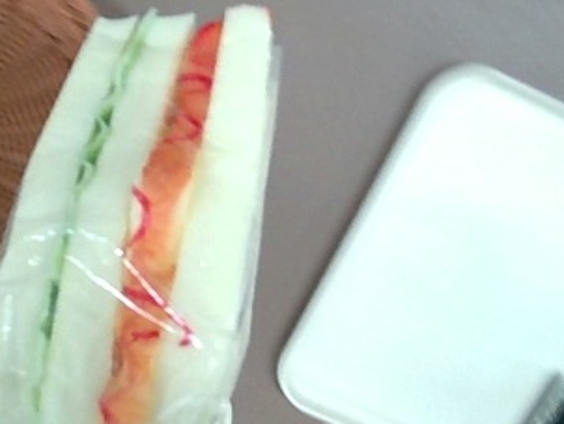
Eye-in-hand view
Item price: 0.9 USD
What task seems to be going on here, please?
Possibly picking up or moving a sandwich
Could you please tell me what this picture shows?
It shows a plastic-wrapped sandwich beside a white tray on a grey surface, with part of a brown woven object in the corner.
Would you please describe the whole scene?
A sandwich on white bread, with a green filling in one layer and an orange-red filling in another, sits in clear wrapping on the left. A white tray with rounded corners lies on the right, partly out of view. The surface is grey, a brown woven item shows at the upper left, and a small dark object pokes in at the lower right.
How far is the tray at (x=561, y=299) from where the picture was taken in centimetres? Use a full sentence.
Measured from the camera, the tray at (x=561, y=299) is 52.4 centimetres away.
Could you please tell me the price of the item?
The item's price is 0.9 USD.
